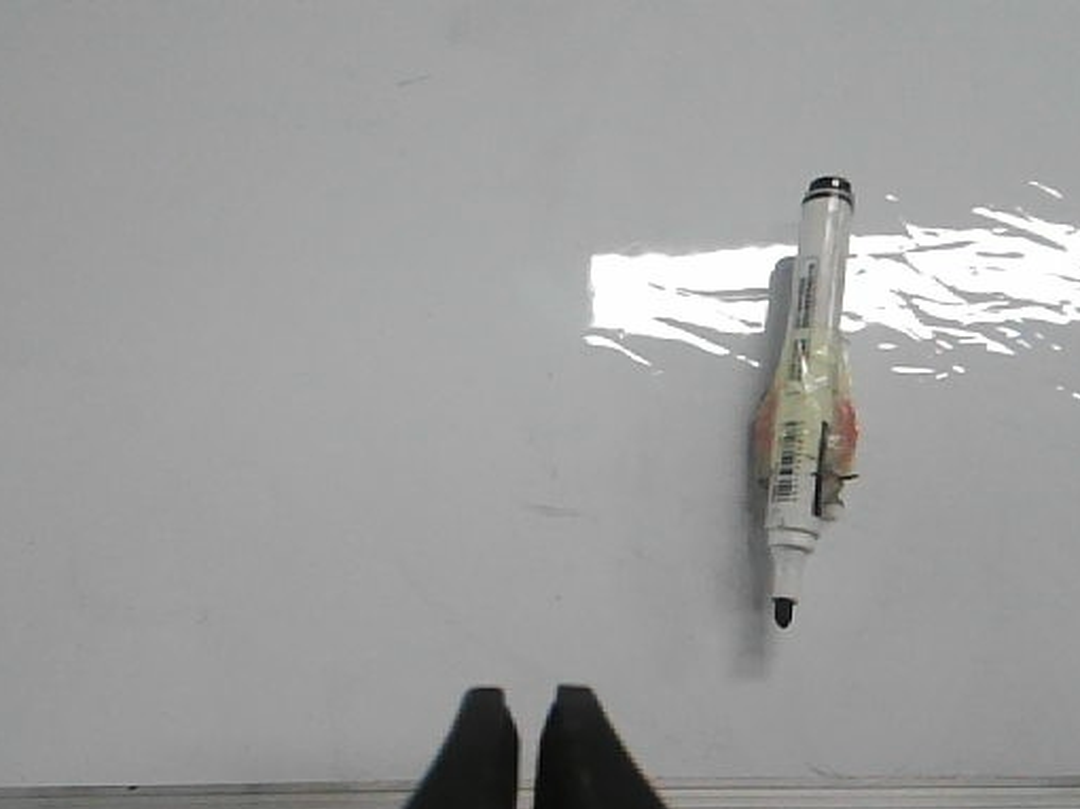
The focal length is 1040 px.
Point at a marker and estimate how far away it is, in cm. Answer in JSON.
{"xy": [805, 405], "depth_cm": 29.4}
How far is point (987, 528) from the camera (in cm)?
30.9
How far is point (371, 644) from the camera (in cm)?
29.7
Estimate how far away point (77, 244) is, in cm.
34.0
